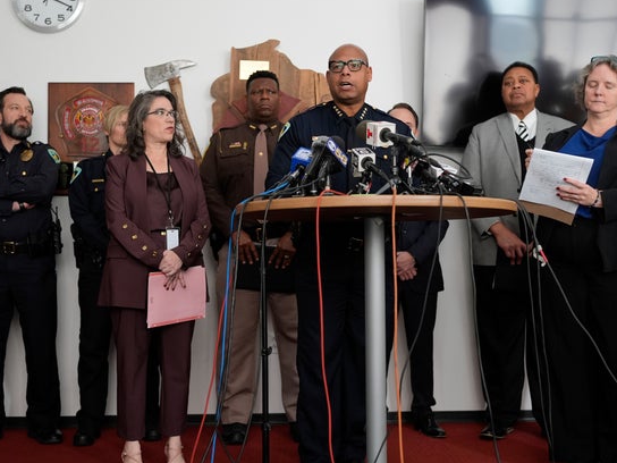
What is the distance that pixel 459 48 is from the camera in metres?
3.85

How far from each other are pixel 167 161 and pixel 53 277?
1098 millimetres

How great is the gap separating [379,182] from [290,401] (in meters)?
1.43

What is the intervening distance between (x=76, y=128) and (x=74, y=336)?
1.16 m

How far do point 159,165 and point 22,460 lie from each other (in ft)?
4.87

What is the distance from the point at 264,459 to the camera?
2099 mm

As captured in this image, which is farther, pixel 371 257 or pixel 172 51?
pixel 172 51

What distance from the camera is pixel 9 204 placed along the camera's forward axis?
3475mm

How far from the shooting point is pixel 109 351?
12.5 ft

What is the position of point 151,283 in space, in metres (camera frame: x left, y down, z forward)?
(0.64, 0.21, 2.84)

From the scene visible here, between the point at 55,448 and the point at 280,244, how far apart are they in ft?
5.08

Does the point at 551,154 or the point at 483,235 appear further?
the point at 483,235

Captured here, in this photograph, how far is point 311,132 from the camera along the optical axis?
2688mm

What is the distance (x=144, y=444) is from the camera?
11.3 ft

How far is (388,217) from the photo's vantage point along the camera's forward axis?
79.7 inches

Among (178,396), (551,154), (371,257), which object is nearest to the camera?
(371,257)

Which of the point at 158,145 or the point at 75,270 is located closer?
the point at 158,145

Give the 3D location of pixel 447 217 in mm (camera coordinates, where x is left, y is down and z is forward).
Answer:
(-420, -43, 2083)

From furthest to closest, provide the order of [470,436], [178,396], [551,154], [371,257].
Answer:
[470,436], [178,396], [551,154], [371,257]

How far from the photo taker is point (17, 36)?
3934mm

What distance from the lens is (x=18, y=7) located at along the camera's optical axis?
390cm

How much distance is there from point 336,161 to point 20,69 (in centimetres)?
269

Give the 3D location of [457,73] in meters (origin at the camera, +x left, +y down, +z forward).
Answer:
(-0.84, -0.89, 3.86)
